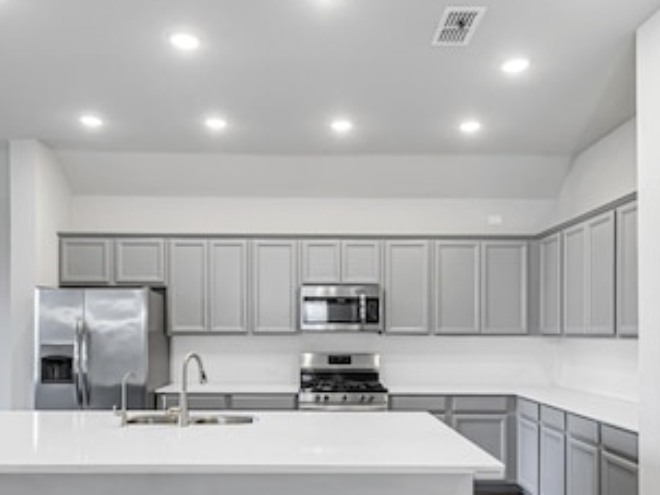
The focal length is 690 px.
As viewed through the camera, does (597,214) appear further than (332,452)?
Yes

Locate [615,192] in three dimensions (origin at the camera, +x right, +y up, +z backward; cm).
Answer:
(212, 39, -509)

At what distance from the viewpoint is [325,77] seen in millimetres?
4438

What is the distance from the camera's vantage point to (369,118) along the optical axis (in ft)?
16.8

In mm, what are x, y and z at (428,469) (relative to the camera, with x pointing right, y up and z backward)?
(358, -809, -2430)

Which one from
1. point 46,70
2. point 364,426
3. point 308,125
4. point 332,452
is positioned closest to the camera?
point 332,452

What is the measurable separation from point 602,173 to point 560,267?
790 millimetres

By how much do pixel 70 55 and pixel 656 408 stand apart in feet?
12.3

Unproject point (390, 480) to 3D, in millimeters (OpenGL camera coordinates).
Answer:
(259, -984, -2822)

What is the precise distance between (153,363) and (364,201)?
2339 mm

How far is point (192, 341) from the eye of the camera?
6397 millimetres

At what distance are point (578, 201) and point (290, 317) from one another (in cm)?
266

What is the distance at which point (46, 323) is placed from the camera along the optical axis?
17.6ft

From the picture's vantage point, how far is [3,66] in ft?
14.2

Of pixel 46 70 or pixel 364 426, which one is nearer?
pixel 364 426

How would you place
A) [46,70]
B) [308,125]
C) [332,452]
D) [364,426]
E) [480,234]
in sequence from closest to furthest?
[332,452] < [364,426] < [46,70] < [308,125] < [480,234]

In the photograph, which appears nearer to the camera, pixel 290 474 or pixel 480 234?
pixel 290 474

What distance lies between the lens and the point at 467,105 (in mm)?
4878

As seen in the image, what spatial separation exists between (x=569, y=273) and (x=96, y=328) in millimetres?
3704

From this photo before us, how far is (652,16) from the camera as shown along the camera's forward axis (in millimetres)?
3540

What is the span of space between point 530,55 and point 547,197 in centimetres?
241

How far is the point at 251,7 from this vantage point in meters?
3.67

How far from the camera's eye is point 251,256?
20.4 ft
